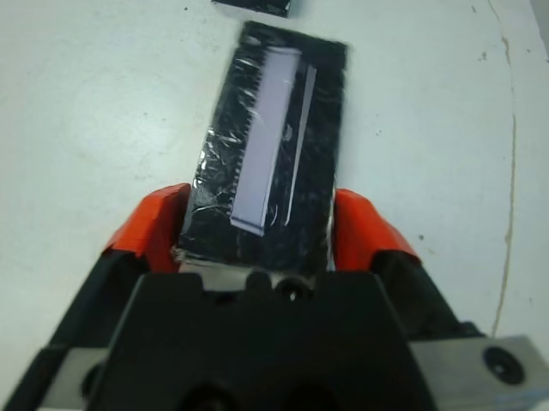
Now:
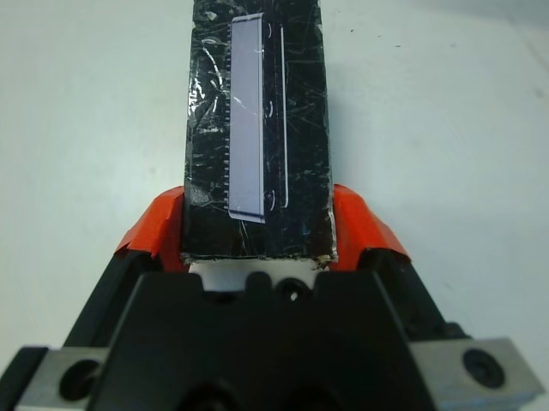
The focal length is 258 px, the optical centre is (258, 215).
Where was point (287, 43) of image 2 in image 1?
moved
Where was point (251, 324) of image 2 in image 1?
on the gripper
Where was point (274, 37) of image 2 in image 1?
moved
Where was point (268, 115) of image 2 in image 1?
moved
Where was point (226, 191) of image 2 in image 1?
moved
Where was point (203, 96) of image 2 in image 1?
moved
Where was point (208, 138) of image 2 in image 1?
moved
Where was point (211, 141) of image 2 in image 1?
moved
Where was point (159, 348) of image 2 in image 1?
on the gripper
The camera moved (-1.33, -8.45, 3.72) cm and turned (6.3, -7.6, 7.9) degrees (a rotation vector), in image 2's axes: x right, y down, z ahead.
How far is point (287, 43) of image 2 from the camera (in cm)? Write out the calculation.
Match in image 1: it moved, so can't triangulate
Estimated depth ≈ 11.4 cm
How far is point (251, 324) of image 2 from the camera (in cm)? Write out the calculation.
Match in image 1: it moves with the camera, so can't triangulate
Estimated depth ≈ 5.0 cm
